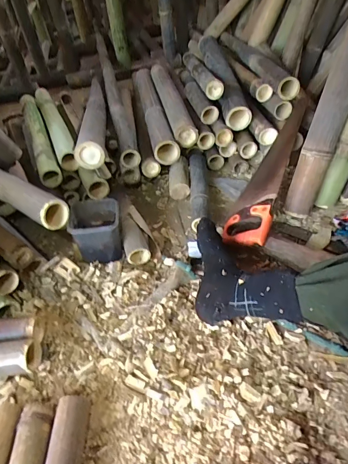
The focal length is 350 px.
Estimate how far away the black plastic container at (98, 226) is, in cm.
84.4
